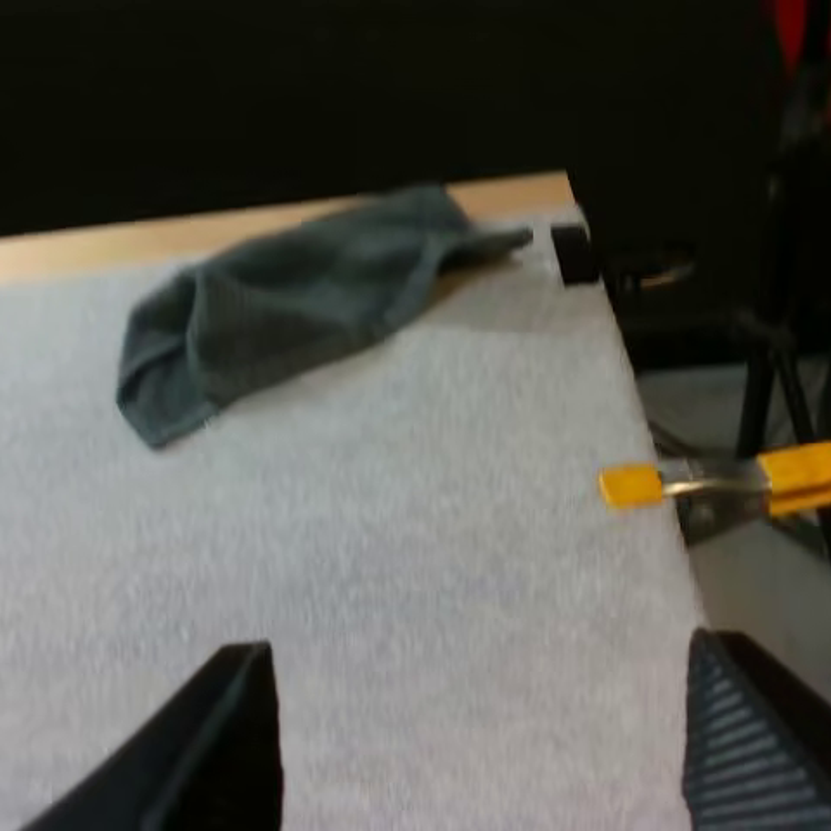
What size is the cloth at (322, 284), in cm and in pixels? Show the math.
Actual size ≈ 26.1 cm
Opposite edges: (119, 382), (464, 216)
Size in the image = √((464 − 119)² + (382 − 216)²) = 383 px
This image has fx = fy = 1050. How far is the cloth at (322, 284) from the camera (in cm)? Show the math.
Distance = focal length × actual size / size in the image = 1050 × 26.1 / 383 = 71.6 cm
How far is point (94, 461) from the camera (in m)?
0.658
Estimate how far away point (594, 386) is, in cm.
66.6
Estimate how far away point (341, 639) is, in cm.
56.4
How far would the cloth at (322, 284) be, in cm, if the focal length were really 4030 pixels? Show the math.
Distance = focal length × actual size / size in the image = 4030 × 26.1 / 383 = 274.6 cm
